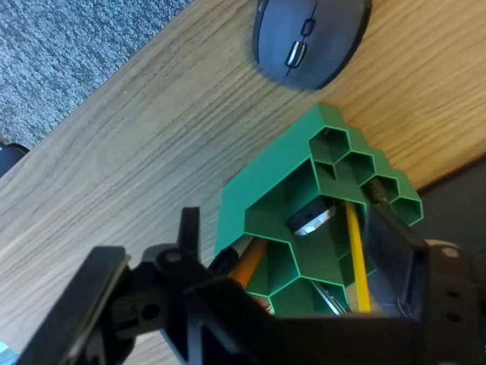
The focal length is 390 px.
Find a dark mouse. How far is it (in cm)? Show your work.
Pixel: (310, 23)
Opposite edges: (252, 40), (360, 40)
Size in the image = 360 − 252 = 108 px
Real size ≈ 6.5 cm
Depth = focal length × real size / size in the image = 390 × 6.5 / 108 = 23.5 cm
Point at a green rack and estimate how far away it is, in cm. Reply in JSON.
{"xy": [320, 161], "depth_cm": 26.4}
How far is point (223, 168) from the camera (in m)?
0.325
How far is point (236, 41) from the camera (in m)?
0.272
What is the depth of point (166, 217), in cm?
35.9
